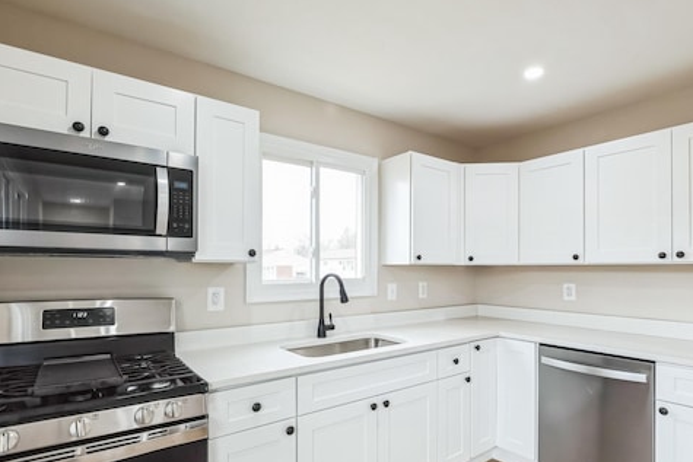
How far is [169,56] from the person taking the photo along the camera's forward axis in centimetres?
224

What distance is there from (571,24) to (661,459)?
7.37 ft

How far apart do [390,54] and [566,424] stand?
94.1 inches

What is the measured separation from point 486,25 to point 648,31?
2.61 feet

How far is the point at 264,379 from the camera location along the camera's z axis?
1.70 metres

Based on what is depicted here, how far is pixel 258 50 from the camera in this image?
7.18 ft

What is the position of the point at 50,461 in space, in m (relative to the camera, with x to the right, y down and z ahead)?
(-0.91, 0.71, 1.23)

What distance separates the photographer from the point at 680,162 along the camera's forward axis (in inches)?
85.0

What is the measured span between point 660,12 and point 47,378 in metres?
2.97

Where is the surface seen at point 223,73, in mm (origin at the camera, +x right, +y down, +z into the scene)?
(-696, -899, 2395)

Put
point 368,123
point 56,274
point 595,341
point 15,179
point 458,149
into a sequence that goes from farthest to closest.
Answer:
point 458,149
point 368,123
point 595,341
point 56,274
point 15,179

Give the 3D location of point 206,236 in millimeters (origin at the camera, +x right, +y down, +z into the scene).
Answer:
(-674, 35, 1968)

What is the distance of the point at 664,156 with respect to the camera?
2.22m

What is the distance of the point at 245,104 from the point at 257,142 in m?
0.43

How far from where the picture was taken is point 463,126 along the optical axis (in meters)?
3.25

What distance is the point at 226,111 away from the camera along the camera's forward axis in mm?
2069

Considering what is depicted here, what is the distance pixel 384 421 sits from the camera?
2.08 metres

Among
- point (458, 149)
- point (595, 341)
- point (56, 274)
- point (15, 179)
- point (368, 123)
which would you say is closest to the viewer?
point (15, 179)

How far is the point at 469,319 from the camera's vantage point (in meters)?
3.35

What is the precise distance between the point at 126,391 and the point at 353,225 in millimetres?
1843

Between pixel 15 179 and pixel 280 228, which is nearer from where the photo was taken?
pixel 15 179

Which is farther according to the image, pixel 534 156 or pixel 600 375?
pixel 534 156

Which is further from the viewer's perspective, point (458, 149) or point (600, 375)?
point (458, 149)
